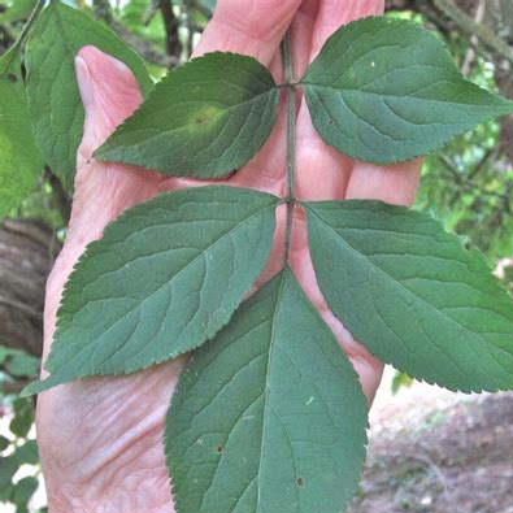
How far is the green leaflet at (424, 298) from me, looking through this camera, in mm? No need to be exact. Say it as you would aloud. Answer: Three hundred ten millimetres
